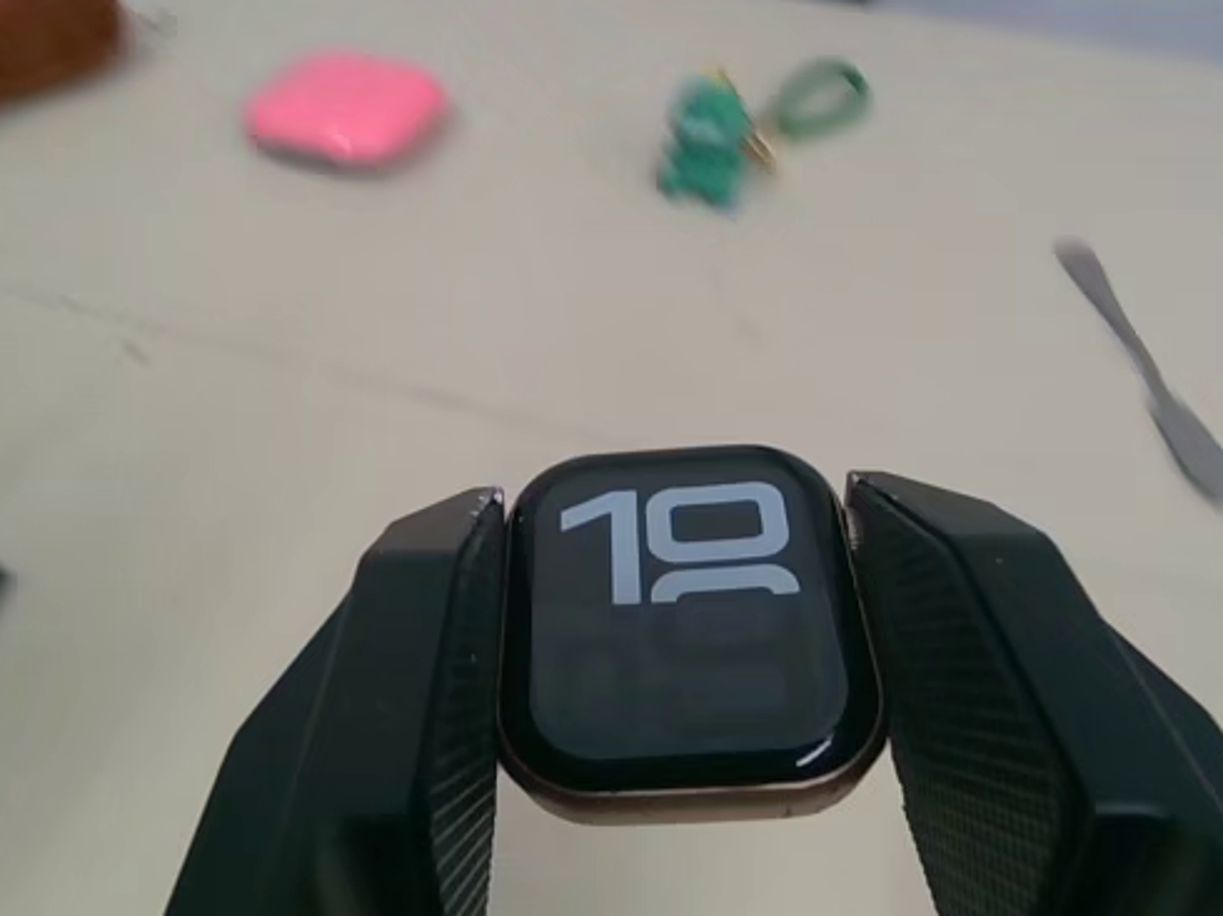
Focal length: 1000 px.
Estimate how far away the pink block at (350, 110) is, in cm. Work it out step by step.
True size ≈ 8.0 cm
Opposite edges: (258, 91), (439, 130)
Apparent size = sqrt((439 - 258)^2 + (130 - 91)^2) = 185 px
Distance = focal length * true size / apparent size = 1000 * 8.0 / 185 = 43.2 cm
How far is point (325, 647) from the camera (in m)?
0.072
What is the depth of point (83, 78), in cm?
48.3
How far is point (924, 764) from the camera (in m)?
0.079
